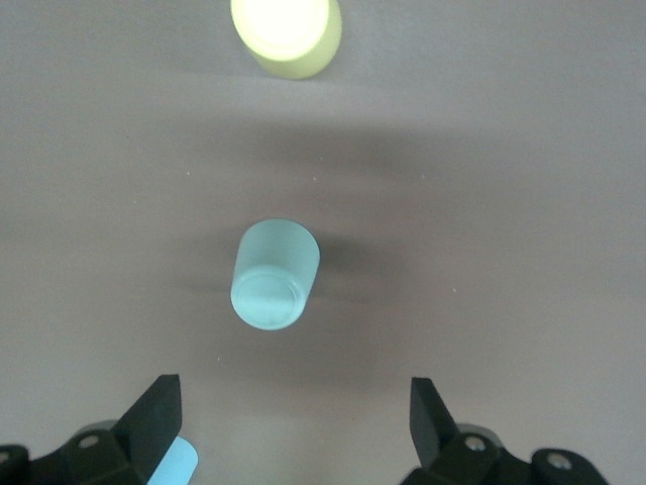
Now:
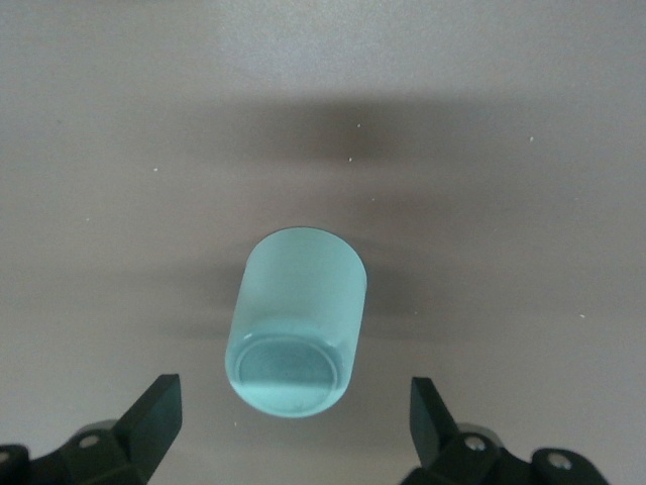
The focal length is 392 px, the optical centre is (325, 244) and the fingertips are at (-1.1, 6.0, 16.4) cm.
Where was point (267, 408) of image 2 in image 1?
[252, 322]
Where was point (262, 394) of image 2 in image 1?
[251, 311]
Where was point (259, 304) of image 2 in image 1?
[254, 259]
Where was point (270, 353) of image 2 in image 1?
[258, 286]
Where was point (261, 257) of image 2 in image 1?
[254, 234]
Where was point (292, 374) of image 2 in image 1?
[270, 299]
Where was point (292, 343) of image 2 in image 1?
[273, 281]
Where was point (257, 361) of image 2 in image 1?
[250, 289]
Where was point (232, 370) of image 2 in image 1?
[233, 296]
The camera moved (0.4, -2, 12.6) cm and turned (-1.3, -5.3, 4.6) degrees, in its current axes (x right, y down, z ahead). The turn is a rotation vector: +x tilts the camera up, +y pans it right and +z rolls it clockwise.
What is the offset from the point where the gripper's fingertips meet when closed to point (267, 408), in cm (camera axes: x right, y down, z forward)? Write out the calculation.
Match in image 1: (252, 322)
Lens distortion: small
Corrected for the turn = (252, 322) rotated by (1.3, 5.3, -4.6) degrees = (295, 316)
Disparity in y = 316 - 408 = -92 px
Pixels from centre = 316 - 244 = 72 px
Depth = (focal length * move down - pixels from centre * move ahead) / disparity = (392 * (-2) - 72 * 12.6) / (-92) = (-784 - 907.2) / (-92) = -1691.2 / (-92) = 18.4 cm
Right of the camera = (x - centre x) * depth / focal length = (267 - 325) * 18.4 / 392 = -2.7 cm
Down from the camera = (y - centre y) * depth / focal length = (408 - 244) * 18.4 / 392 = 7.7 cm
From the fingertips = (right, down, depth) - fingertips = (-2.7, 7.7, 18.4) - (-1.1, 6.0, 16.4) = (-1.6, 1.7, 2.0) cm
Would the fingertips close on that exact spot? no
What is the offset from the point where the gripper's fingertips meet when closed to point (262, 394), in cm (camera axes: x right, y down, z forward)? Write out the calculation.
Match in image 1: (251, 311)
Lens distortion: small
Corrected for the turn = (251, 311) rotated by (1.3, 5.3, -4.6) degrees = (293, 305)
Disparity in y = 305 - 394 = -89 px
Pixels from centre = 305 - 244 = 61 px
Depth = (focal length * move down - pixels from centre * move ahead) / disparity = (392 * (-2) - 61 * 12.6) / (-89) = (-784 - 768.6) / (-89) = -1552.6 / (-89) = 17.4 cm
Right of the camera = (x - centre x) * depth / focal length = (262 - 325) * 17.4 / 392 = -2.8 cm
Down from the camera = (y - centre y) * depth / focal length = (394 - 244) * 17.4 / 392 = 6.7 cm
From the fingertips = (right, down, depth) - fingertips = (-2.8, 6.7, 17.4) - (-1.1, 6.0, 16.4) = (-1.7, 0.7, 1.0) cm
Would the fingertips close on that exact spot? maybe
